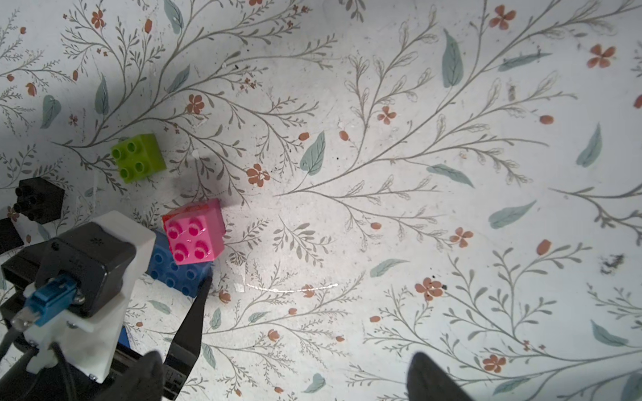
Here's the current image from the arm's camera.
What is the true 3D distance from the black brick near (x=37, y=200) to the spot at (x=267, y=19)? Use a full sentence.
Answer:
The actual distance between the black brick near (x=37, y=200) and the spot at (x=267, y=19) is close to 10.2 inches.
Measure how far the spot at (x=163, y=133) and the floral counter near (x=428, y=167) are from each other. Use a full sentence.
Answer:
In the real scene, the spot at (x=163, y=133) and the floral counter near (x=428, y=167) are separated by 8.7 inches, point to point.
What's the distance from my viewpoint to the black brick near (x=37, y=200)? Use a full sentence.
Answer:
The black brick near (x=37, y=200) lies at roughly 9.9 inches from the camera.
